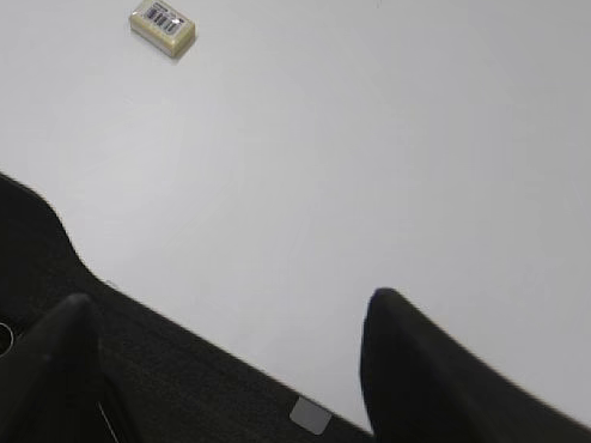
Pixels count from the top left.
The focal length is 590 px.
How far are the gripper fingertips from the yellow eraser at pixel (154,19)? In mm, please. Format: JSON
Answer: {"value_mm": 250}
